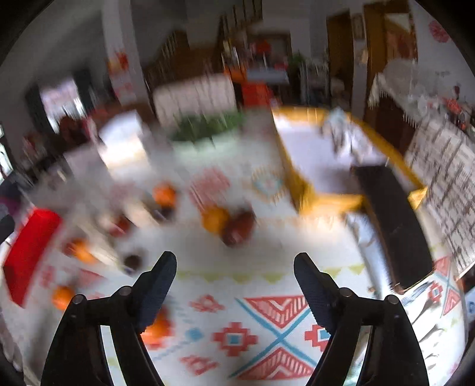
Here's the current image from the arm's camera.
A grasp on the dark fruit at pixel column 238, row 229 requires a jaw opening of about 2.6 cm.
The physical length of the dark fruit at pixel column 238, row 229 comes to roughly 4.5 cm.
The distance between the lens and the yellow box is 18.8 cm.
